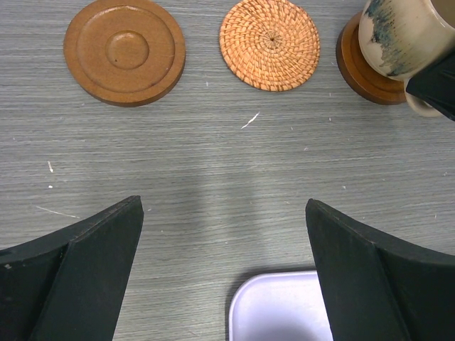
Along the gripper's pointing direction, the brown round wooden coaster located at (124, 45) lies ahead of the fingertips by 0.177 m.
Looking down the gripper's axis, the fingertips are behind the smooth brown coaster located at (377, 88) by 0.167 m.
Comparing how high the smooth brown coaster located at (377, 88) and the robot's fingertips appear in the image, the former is higher.
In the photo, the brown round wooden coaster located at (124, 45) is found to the left of the gripper.
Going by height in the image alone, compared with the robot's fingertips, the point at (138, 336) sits lower.
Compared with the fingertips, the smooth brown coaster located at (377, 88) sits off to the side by 0.157 m right.
